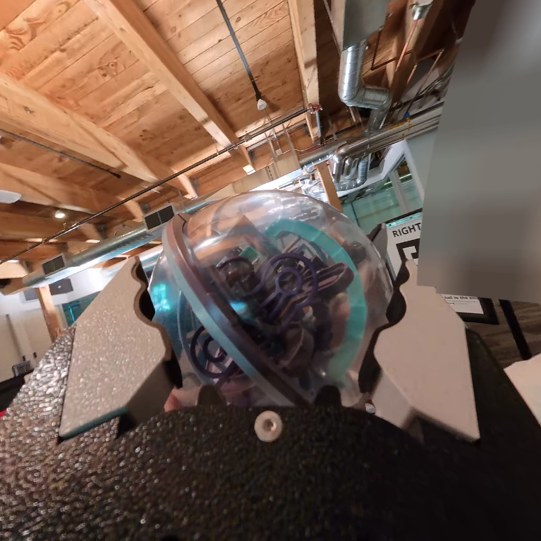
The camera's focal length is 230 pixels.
Distance from camera: which is greater, the maze ball near (257, 310) or the spot at (344, 35)?
Options: the maze ball near (257, 310) | the spot at (344, 35)
Answer:
the spot at (344, 35)
I'm wondering how far the maze ball near (257, 310) is from the spot at (354, 78).
Options: 1.5 m | 2.8 m
Answer:
2.8 m
which is nearer, the spot at (113, 210) or the spot at (255, 237)
Options: the spot at (113, 210) | the spot at (255, 237)
Answer:
the spot at (255, 237)
